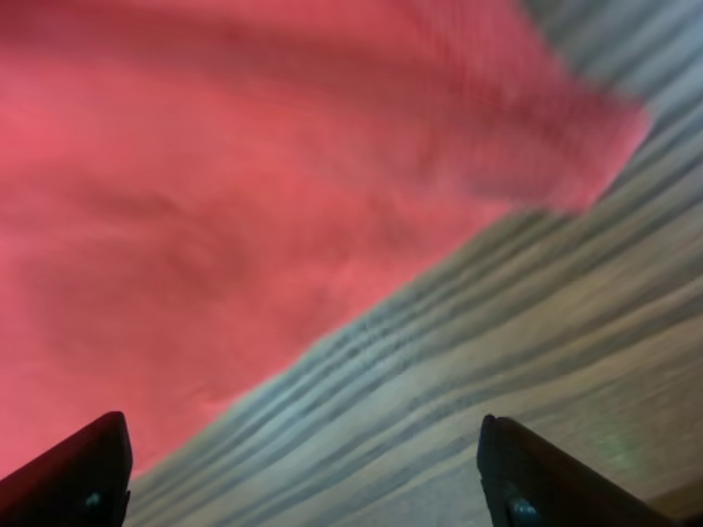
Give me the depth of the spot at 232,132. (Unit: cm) 11.2 centimetres.
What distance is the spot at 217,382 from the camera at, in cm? 15.1 centimetres.
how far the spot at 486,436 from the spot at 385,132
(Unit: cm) 6.6 centimetres.
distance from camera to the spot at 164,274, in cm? 13.2 centimetres.
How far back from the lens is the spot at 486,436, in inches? 3.7 inches.
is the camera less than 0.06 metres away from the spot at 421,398 No.
